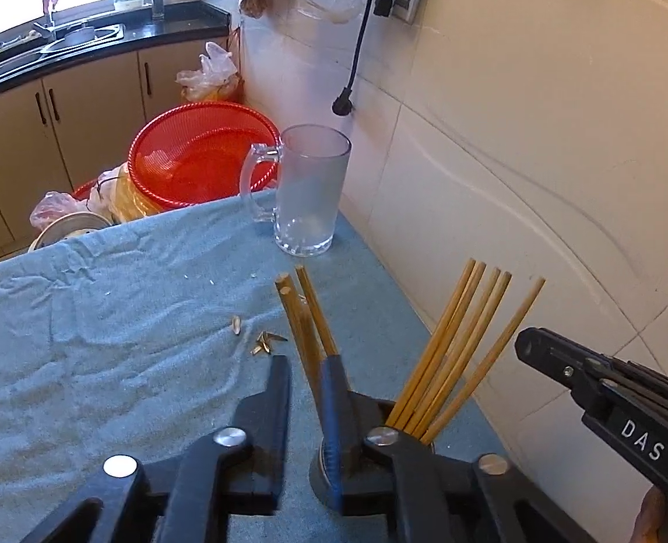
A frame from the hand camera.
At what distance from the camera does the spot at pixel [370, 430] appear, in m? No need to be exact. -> approx. 0.08 meters
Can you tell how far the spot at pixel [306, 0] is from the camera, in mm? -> approx. 441 millimeters
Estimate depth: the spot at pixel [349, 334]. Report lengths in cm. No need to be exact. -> approx. 40 centimeters
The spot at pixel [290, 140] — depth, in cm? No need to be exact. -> approx. 39 centimeters
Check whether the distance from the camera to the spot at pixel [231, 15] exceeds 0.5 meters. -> yep
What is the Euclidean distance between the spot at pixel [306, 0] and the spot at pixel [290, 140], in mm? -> approx. 277 millimeters
